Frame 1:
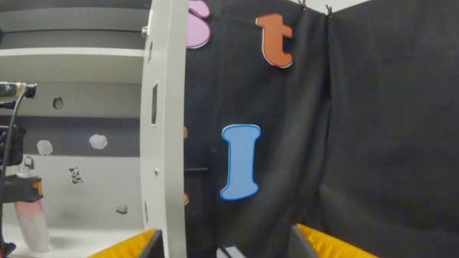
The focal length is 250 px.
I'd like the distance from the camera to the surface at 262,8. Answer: About 34.9 inches
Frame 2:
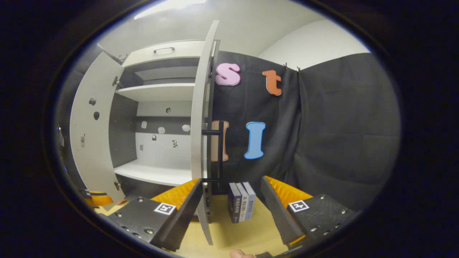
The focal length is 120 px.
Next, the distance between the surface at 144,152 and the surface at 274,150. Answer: About 35.1 inches
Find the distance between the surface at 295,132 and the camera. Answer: About 30.3 inches
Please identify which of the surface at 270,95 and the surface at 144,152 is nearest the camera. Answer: The surface at 144,152
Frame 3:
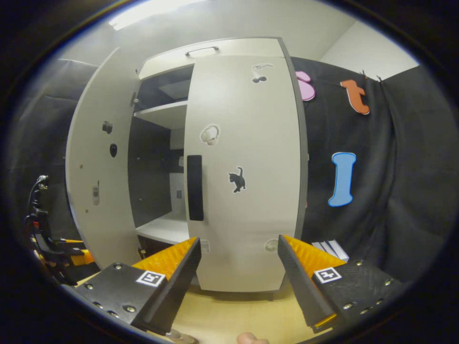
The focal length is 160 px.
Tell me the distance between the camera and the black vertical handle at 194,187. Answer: About 12.6 inches
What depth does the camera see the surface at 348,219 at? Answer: About 22.8 inches
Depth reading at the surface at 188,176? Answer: About 12.6 inches
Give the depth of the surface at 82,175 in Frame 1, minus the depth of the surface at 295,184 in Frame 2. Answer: -6.0 inches
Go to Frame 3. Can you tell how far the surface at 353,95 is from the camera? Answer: About 20.2 inches
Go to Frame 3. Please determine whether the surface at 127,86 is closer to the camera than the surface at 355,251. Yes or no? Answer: Yes
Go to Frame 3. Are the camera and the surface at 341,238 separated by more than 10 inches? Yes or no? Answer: Yes
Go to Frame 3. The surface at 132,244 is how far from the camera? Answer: About 15.6 inches
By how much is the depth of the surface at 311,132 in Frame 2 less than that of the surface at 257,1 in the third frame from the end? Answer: 8.9 inches
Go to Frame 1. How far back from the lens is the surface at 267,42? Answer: About 33.8 inches
